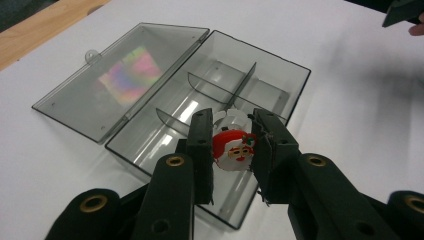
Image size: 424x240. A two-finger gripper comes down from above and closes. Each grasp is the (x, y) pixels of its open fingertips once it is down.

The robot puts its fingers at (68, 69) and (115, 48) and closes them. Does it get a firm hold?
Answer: Yes

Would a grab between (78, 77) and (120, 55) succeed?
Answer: No

